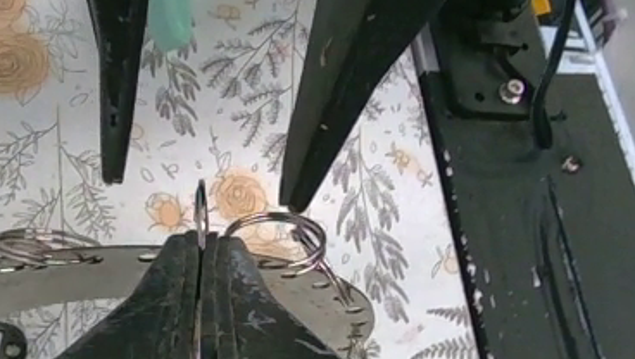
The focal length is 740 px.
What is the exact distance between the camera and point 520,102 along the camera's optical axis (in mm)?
456

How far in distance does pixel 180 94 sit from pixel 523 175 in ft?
0.655

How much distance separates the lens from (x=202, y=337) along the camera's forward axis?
9.1 centimetres

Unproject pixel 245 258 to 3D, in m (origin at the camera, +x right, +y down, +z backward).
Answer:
(-0.013, 0.013, -0.125)

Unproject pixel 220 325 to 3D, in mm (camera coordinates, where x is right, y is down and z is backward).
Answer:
(-13, 18, -94)

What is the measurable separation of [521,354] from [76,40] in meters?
0.283

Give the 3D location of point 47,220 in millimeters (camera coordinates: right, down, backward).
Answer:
(-129, 19, -340)

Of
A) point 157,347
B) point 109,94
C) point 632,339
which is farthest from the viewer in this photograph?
point 632,339

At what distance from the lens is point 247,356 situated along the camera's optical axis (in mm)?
84

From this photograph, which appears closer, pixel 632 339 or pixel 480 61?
pixel 632 339

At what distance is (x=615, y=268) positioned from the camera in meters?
0.426

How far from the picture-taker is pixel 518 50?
1.543 ft

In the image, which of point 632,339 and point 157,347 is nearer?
point 157,347

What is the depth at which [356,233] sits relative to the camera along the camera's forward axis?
390mm

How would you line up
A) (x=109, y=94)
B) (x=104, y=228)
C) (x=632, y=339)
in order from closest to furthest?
1. (x=109, y=94)
2. (x=104, y=228)
3. (x=632, y=339)

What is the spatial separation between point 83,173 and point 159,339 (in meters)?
0.286

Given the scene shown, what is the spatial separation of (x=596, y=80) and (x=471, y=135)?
105 mm

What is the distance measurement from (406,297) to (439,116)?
0.377 feet

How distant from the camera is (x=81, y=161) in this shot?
35.8 cm

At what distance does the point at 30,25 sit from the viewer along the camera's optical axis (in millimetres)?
383

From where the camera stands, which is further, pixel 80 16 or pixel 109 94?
pixel 80 16

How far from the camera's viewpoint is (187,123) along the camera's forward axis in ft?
1.271
